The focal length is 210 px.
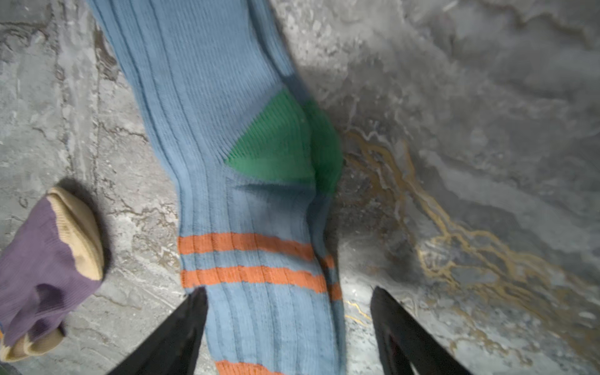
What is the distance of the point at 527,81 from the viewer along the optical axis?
0.250 ft

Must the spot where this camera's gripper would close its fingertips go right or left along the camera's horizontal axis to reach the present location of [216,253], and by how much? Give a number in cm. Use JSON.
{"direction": "left", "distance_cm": 4.1}

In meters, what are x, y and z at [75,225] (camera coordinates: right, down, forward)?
(-0.152, 0.029, 0.150)

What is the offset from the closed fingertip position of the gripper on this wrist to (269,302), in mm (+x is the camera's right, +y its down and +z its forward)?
(-10, 13, 25)

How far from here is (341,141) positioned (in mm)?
100

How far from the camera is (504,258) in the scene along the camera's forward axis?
0.089 meters

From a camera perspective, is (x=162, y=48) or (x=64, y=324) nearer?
(x=162, y=48)

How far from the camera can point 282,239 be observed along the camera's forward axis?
4.10 inches

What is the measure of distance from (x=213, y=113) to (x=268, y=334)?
12.0cm

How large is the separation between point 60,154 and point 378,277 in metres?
0.246

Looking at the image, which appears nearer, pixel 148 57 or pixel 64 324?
pixel 148 57

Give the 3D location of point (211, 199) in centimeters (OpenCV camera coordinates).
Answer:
(-4.4, 0.9, 11.9)

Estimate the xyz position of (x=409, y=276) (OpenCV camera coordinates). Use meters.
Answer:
(0.059, 0.043, 0.102)

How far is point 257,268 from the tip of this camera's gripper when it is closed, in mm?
28

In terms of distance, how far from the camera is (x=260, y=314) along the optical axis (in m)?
0.122

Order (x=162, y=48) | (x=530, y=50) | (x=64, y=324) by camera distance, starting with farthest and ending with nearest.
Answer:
(x=64, y=324)
(x=162, y=48)
(x=530, y=50)

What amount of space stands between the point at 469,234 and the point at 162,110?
16.1 cm

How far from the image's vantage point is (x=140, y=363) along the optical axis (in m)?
0.057

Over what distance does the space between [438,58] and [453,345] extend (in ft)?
0.405

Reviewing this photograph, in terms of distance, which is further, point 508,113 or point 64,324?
point 64,324

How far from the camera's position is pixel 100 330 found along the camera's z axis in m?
0.202

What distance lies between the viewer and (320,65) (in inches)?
3.81

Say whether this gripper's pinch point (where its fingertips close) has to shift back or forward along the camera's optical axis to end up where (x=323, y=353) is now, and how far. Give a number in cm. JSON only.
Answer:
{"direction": "forward", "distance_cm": 1.9}

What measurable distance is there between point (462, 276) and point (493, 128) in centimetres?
6.1

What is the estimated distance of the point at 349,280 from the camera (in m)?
0.112

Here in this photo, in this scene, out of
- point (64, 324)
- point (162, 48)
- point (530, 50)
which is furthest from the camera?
point (64, 324)
